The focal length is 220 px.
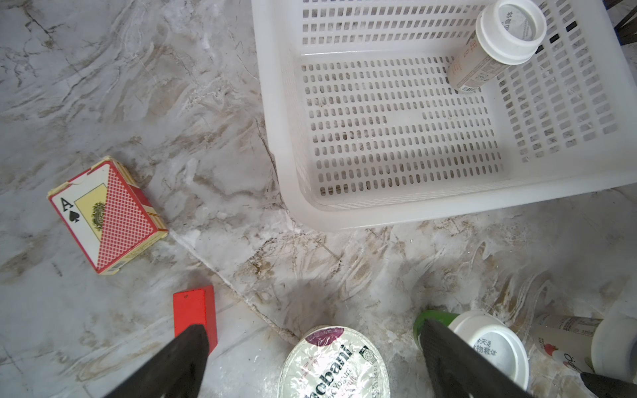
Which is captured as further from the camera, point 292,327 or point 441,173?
point 441,173

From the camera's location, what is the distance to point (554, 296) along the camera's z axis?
0.914 feet

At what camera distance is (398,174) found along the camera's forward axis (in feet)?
0.90

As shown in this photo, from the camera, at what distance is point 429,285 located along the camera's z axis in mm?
262

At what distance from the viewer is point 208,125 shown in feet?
0.87

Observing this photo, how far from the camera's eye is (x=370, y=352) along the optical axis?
19.0 centimetres

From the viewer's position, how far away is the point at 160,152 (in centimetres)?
25.4

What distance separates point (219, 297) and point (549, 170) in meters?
0.39

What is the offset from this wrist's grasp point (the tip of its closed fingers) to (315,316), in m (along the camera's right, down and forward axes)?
(0.000, 0.062, 0.147)

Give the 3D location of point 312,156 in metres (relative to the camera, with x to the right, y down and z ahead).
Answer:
(-0.004, -0.055, 0.267)

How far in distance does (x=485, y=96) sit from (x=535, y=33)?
0.266 ft

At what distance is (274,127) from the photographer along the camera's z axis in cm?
16.6

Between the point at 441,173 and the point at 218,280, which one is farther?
the point at 441,173

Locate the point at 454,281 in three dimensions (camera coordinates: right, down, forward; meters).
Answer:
(0.166, 0.085, 0.267)

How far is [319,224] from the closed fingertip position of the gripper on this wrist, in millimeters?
75

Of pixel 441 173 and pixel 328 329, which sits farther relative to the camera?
pixel 441 173

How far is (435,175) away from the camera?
28.0 centimetres

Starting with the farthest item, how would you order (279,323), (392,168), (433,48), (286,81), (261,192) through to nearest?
(433,48) > (392,168) > (261,192) > (279,323) > (286,81)

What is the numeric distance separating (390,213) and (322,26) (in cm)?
23.4

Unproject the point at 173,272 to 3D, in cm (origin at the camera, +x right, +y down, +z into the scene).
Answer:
(-14.9, 6.6, 23.4)

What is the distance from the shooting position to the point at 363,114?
0.928 feet

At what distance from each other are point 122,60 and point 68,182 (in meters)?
0.15

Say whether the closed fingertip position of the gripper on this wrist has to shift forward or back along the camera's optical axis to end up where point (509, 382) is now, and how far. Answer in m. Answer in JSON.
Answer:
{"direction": "back", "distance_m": 0.035}

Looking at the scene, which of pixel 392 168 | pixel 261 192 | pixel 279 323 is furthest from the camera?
pixel 392 168

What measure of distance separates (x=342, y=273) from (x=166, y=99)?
282mm

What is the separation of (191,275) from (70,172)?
0.553 feet

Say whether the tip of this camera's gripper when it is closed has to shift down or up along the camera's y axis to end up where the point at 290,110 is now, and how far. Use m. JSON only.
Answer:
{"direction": "up", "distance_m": 0.121}
